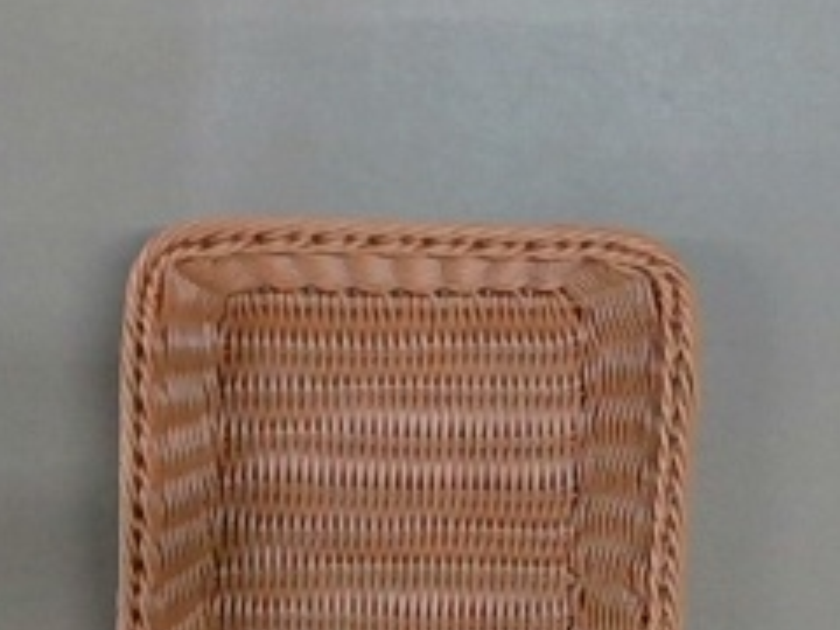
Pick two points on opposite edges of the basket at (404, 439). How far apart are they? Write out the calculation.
Physical size ~ 23.9 cm
Edges: (125, 605), (678, 616)
Size in pixels = sqrt((678 - 125)**2 + (616 - 605)**2) = 553 px
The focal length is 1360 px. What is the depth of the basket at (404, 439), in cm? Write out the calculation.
Distance from the camera = focal length * physical size / size in pixels = 1360 * 23.9 / 553 = 58.8 cm
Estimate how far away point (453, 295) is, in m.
0.628
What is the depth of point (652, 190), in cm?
63.9
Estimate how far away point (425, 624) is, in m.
0.640
